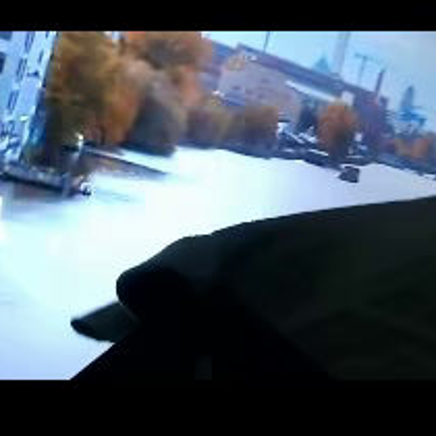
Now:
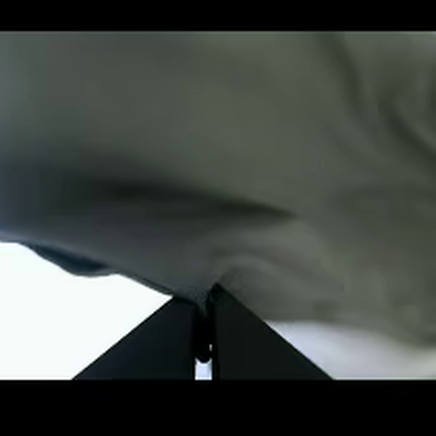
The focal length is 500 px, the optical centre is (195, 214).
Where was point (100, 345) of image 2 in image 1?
out of view
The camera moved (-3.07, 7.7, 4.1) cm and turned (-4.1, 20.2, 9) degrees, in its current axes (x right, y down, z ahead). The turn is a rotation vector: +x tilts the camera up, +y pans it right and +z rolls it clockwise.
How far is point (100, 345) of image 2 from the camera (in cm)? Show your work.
Same point in image 1: out of view, so can't triangulate
Depth by eye ≈ 34.3 cm
